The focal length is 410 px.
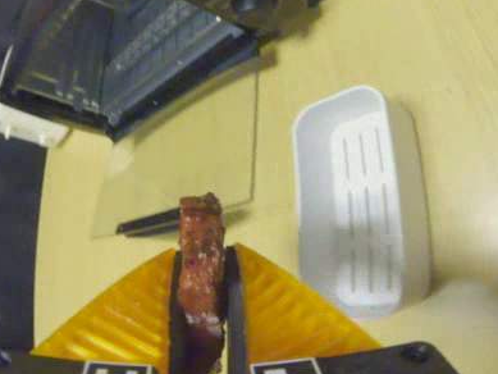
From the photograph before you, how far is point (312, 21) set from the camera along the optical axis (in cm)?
34.1

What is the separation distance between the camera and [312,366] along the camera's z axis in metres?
0.079

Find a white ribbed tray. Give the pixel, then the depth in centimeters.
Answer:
(358,196), 26.3 centimeters

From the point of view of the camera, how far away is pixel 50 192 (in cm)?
79.9

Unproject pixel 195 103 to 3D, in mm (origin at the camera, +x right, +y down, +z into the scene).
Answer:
(-59, -105, 444)

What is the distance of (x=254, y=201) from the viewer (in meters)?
0.357

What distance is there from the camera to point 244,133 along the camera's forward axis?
1.244ft

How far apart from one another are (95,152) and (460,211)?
56.4 centimetres

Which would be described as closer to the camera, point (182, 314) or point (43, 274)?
point (182, 314)

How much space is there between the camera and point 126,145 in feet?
1.771

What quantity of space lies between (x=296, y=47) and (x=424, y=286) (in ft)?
0.842

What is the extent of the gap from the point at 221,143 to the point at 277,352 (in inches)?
12.85

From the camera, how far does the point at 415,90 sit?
0.850 ft

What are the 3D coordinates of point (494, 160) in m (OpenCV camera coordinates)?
(0.144, -0.008, 0.212)

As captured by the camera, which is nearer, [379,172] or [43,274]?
[379,172]

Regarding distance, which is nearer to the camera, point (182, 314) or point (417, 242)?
point (182, 314)

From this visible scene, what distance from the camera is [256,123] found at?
37.2 centimetres

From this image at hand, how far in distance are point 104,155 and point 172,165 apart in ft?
0.668
